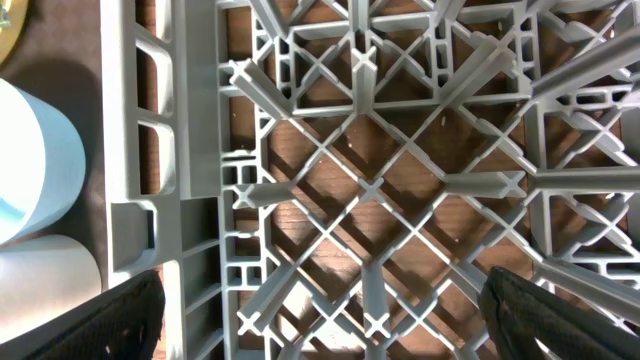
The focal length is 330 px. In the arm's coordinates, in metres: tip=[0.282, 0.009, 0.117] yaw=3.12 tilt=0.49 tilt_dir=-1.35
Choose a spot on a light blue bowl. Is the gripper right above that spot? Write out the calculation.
Light blue bowl: at (43, 166)
Spot straight below the gripper: (339, 243)
Gap right in the picture ≈ -0.184 m
Gap up in the picture ≈ 0.047 m
Picture right, in the arm's axes = (cos(yaw), sin(yaw)) = (cos(3.12), sin(3.12)) = (-1.000, 0.022)
Picture up, in the arm's axes = (-sin(yaw), cos(yaw)) = (-0.022, -1.000)
Move = gap right · picture right + gap up · picture up = -0.184 · (-1.000, 0.022) + 0.047 · (-0.022, -1.000) = (0.183, -0.051) m
Goal = tip + move = (0.282, 0.009) + (0.183, -0.051) = (0.465, -0.042) m
Distance to move = √(0.183² + (-0.051)²) = 0.190 m
Lined up (within 0.02 m)? 0.190 ≥ 0.02, so no
